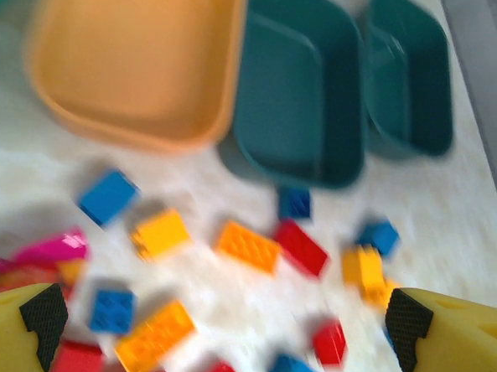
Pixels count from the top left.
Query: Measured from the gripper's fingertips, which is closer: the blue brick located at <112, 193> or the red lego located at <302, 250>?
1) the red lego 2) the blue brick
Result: 2
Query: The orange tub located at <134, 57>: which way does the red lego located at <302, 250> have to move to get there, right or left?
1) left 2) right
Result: 1
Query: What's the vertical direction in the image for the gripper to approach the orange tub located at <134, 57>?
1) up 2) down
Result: 1
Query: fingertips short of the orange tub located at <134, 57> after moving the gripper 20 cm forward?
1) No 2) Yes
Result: 2
